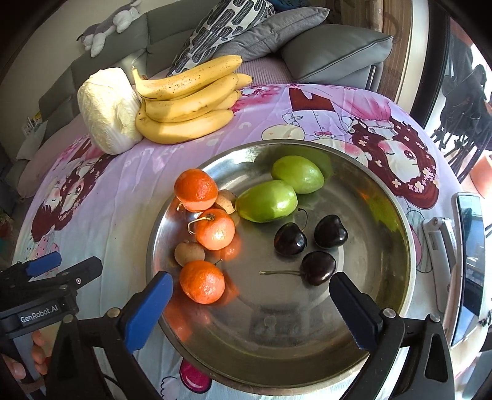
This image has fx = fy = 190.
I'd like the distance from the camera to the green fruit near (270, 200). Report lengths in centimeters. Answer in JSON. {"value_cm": 15.9}
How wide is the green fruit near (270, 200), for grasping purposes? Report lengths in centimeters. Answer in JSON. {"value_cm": 3.4}
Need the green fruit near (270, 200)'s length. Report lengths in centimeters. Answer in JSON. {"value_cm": 5.5}
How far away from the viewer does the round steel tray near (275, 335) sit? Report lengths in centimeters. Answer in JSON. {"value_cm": 12.9}
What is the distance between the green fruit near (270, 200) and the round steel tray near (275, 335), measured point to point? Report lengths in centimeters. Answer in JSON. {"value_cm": 11.3}
